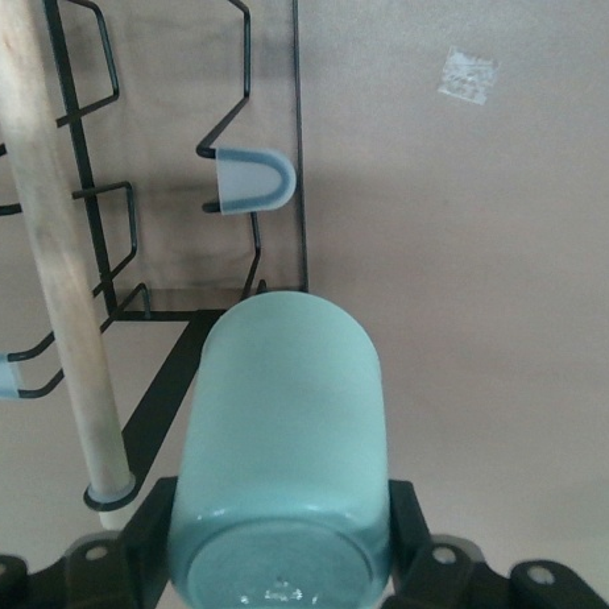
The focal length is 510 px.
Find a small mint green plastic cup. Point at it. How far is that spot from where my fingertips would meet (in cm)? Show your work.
Where the fingertips would meet: pixel (288, 504), depth ≈ 16.4 cm
Small mint green plastic cup: pixel (280, 530), depth ≈ 11.7 cm
Forward = object depth − fingertip depth = 11.7 − 16.4 = -4.7 cm
Right of the fingertips ≈ 0.1 cm
Down from the fingertips ≈ -1.1 cm
Distance = √(forward² + right² + down²) = √((-4.7)² + 0.1² + (-1.1)²) = 4.8 cm
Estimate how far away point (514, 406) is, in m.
0.370
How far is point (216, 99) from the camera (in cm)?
28.8
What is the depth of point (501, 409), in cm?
37.2
